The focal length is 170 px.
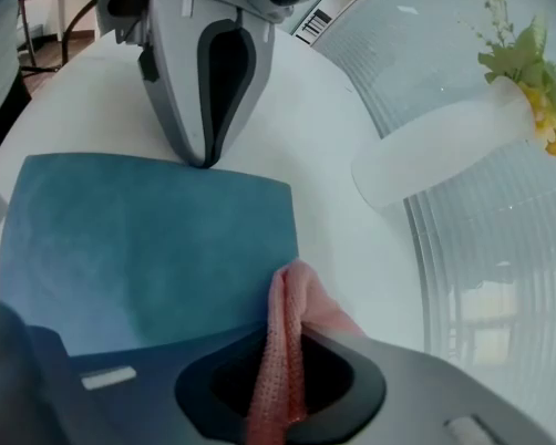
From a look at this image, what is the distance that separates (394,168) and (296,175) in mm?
147

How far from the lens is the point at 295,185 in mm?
176

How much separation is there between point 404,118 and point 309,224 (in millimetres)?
515

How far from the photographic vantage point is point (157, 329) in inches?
2.82

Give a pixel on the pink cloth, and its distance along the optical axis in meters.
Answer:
(286, 349), 0.083 meters

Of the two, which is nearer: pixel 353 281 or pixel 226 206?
pixel 226 206

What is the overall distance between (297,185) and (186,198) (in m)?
0.111

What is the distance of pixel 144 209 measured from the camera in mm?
90

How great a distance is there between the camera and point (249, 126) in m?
0.174

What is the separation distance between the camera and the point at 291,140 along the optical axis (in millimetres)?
199

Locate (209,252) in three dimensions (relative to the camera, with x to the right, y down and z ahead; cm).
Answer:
(-4.4, 1.9, 10.3)

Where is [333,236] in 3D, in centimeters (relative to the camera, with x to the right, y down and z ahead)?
(6.2, 1.5, 18.0)

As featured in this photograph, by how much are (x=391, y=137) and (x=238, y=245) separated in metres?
0.255

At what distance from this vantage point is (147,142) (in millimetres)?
107

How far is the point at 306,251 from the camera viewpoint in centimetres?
15.4

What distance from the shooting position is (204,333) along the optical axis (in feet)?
0.278

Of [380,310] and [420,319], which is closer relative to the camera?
[380,310]

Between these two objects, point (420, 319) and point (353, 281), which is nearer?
point (353, 281)
